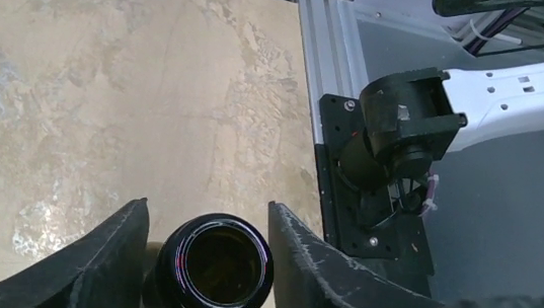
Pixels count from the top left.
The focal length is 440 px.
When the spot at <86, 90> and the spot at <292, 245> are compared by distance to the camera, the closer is the spot at <292, 245>.
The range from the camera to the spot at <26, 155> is 37.7 cm.
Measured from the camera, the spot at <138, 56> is 47.7 cm away.
